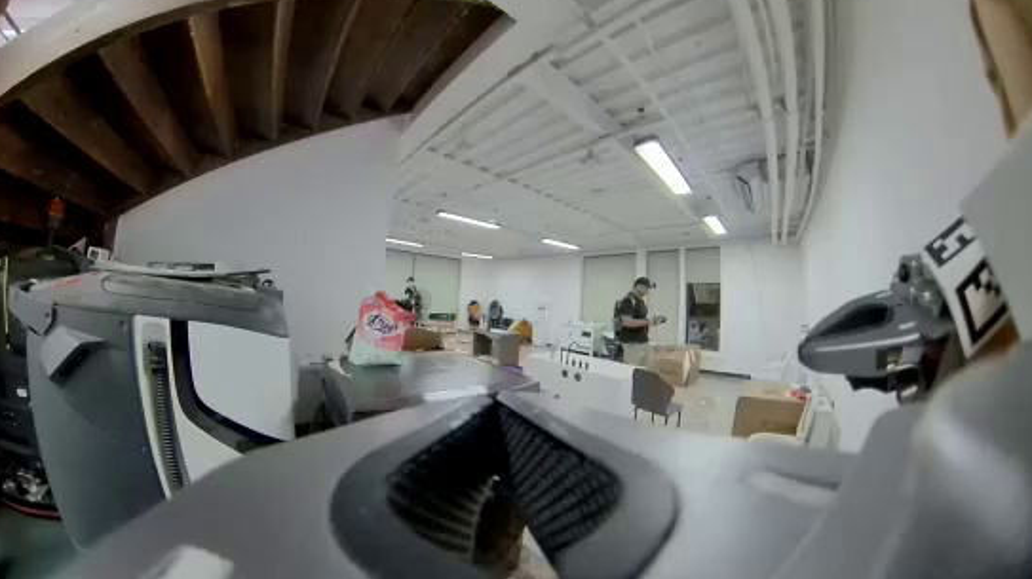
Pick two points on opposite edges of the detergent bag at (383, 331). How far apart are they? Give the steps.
Actual span ≈ 16.5 cm
Opposite edges: (358, 325), (404, 337)
Span in pixels = √((404 - 358)² + (337 - 325)²) = 48 px
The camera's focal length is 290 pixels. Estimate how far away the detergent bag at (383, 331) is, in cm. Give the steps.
Distance from the camera = focal length × actual span / span in pixels = 290 × 16.5 / 48 = 99.7 cm
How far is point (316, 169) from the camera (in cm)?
169.6
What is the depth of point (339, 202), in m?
1.82
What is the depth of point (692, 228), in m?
4.36
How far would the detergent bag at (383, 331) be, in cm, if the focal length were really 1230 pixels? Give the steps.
Distance from the camera = focal length × actual span / span in pixels = 1230 × 16.5 / 48 = 422.8 cm
